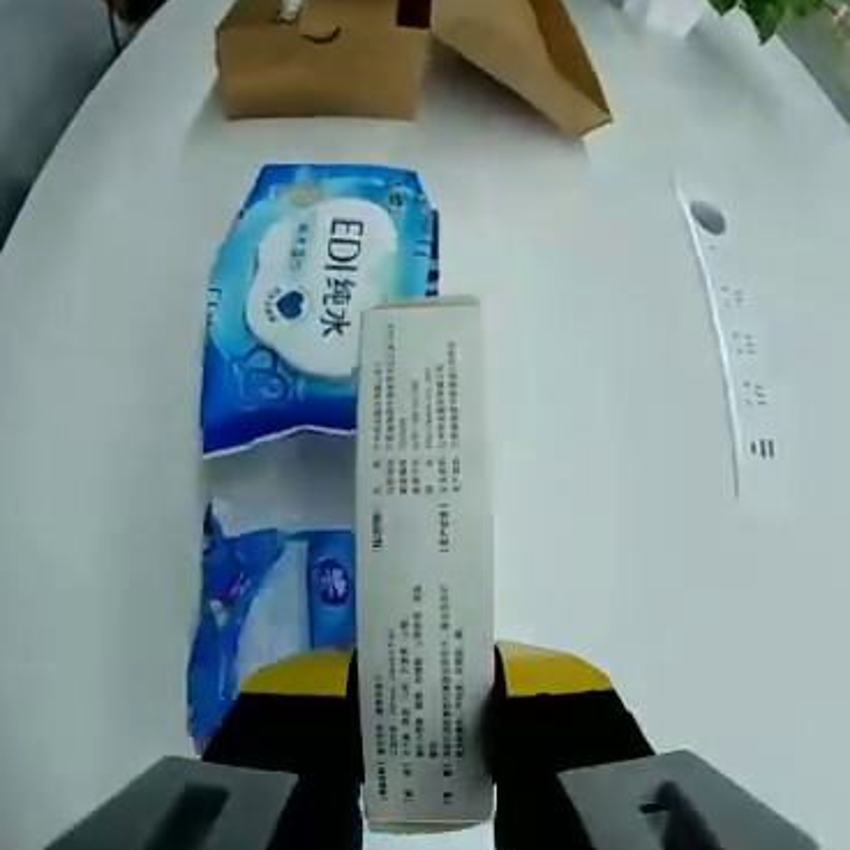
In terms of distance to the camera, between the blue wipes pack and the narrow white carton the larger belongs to the blue wipes pack.
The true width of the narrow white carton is 2.7 centimetres.
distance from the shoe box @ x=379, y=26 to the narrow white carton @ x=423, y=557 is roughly 33.6 centimetres
